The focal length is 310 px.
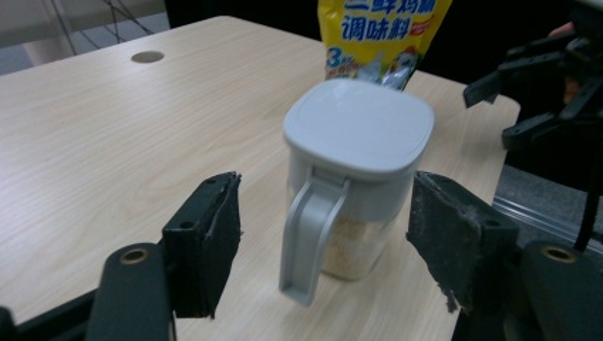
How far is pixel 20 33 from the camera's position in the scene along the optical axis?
4.191 ft

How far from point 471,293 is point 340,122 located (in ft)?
0.380

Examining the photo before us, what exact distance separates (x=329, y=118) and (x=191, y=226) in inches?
4.69

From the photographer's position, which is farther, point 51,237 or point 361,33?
point 361,33

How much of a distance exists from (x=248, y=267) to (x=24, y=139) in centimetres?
28.1

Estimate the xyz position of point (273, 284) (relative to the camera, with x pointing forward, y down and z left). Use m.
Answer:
(0.217, 0.080, 0.020)

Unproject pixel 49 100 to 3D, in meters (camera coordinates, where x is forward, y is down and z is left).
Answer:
(0.375, -0.087, 0.309)

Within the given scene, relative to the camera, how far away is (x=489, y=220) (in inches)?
2.78

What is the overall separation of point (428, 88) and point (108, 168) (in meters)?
0.434

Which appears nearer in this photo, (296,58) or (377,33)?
(377,33)

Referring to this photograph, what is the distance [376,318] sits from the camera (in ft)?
0.667

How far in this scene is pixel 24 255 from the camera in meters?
0.221

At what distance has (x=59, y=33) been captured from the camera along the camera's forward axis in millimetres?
1386

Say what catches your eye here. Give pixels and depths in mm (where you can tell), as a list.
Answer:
- clear jar (351,176)
- wooden table (107,142): 322 mm
- yellow pouch (380,34): 288 mm

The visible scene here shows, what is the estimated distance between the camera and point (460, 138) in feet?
1.219

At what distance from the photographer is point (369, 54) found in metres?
0.301

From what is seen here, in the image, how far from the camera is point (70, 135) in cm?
32.6

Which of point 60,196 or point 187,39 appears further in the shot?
point 187,39
